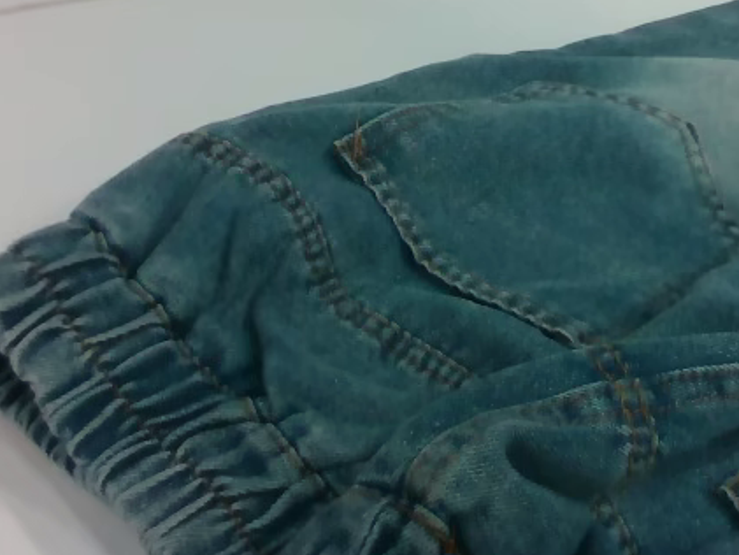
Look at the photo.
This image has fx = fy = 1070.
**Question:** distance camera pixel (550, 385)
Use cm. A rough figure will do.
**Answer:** 25 cm.

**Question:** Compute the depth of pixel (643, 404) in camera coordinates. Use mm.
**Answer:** 253 mm.

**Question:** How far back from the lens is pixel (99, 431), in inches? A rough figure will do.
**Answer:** 9 in.

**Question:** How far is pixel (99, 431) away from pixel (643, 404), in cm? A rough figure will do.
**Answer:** 13 cm.

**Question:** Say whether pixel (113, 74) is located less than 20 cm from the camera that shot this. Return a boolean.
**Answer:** False

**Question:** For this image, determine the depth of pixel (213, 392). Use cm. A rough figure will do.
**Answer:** 25 cm.

